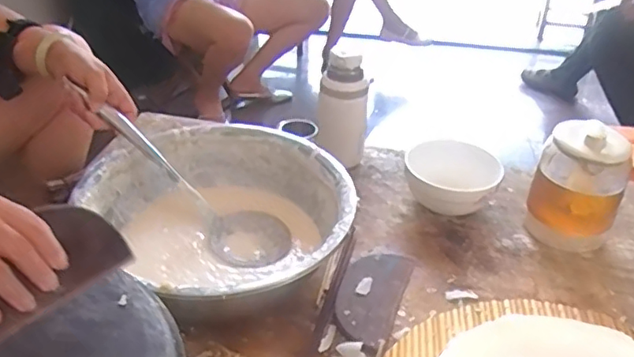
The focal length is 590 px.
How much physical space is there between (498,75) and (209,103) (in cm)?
137.8

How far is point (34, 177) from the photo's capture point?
103.8cm

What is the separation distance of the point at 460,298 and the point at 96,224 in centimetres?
47.7

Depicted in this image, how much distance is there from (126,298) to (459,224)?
0.547 meters

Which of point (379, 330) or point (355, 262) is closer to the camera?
point (379, 330)

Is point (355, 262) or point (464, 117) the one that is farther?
point (464, 117)

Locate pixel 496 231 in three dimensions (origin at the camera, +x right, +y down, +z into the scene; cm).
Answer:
(27.9, 8.2, 91.8)

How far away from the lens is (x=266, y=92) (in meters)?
2.416

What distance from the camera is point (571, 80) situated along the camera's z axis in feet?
8.006

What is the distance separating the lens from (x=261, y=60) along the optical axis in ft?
7.735

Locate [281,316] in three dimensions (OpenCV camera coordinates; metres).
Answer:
(-0.044, 0.173, 0.743)

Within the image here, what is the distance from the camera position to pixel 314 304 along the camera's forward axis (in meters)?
0.761

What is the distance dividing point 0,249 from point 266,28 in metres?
1.806

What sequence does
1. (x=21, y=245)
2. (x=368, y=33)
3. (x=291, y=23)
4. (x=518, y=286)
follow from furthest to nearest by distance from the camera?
(x=368, y=33) → (x=291, y=23) → (x=518, y=286) → (x=21, y=245)

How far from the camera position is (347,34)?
8.650 ft

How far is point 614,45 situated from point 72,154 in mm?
1970

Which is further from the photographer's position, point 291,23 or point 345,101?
point 291,23

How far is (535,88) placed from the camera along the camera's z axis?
2.581 metres

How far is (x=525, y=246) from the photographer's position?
889mm

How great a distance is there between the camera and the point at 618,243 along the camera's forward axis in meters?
0.889

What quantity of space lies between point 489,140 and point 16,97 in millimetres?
2324

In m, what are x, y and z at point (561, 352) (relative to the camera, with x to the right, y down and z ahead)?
(0.256, 0.182, 0.618)

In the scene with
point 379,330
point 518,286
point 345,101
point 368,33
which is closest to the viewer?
point 379,330
